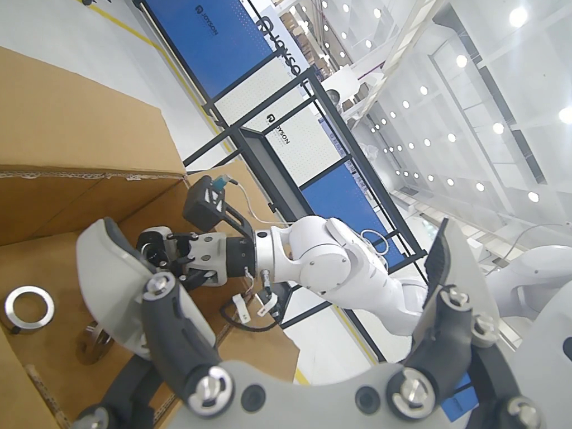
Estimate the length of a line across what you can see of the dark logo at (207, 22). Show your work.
Actual span ≈ 38.3 cm
Opposite edges: (196, 5), (215, 34)
Span in the image = √((215 - 196)² + (34 - 5)²) = 35 px
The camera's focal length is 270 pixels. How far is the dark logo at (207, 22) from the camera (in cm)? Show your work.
Distance from the camera = focal length × actual span / span in the image = 270 × 38.3 / 35 = 295.5 cm
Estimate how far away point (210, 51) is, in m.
2.890
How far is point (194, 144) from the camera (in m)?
2.312
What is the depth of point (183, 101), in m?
2.609
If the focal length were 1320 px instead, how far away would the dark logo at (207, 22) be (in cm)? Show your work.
Distance from the camera = focal length × actual span / span in the image = 1320 × 38.3 / 35 = 1444.5 cm
